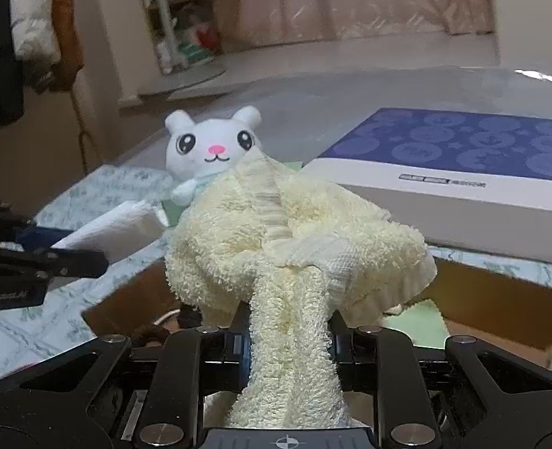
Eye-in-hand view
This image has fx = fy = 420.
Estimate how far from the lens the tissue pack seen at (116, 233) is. 27.0 cm.
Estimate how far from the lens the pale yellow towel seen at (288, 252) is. 12.7 cm.
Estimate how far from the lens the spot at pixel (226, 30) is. 212.6 cm.
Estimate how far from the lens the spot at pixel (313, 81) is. 113.2 cm.
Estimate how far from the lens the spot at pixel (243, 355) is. 9.3 cm.
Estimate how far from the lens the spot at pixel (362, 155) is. 52.5 cm.
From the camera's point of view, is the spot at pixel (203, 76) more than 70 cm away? Yes.
